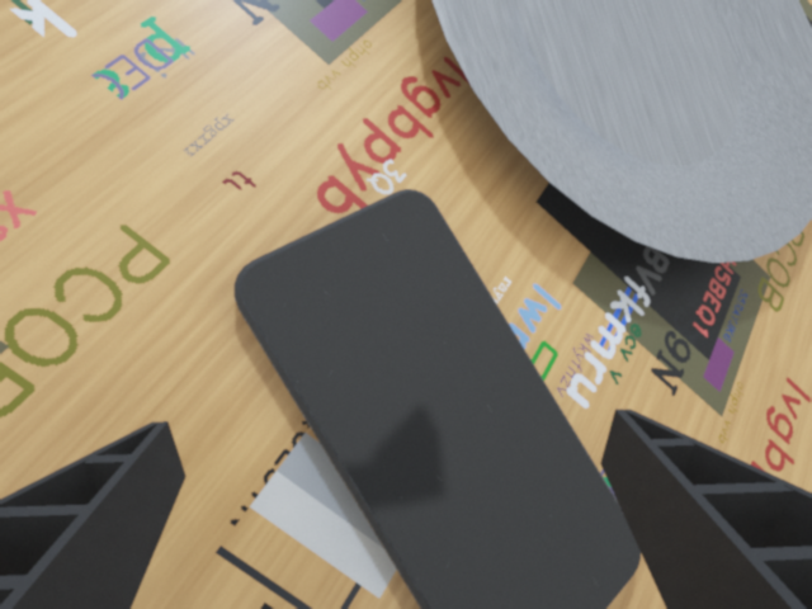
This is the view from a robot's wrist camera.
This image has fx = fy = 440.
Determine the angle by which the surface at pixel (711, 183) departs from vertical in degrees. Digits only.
72

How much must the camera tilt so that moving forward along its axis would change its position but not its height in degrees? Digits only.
67

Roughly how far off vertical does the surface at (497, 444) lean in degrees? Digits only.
90

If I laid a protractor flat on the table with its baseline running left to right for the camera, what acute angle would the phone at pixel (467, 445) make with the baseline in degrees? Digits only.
57

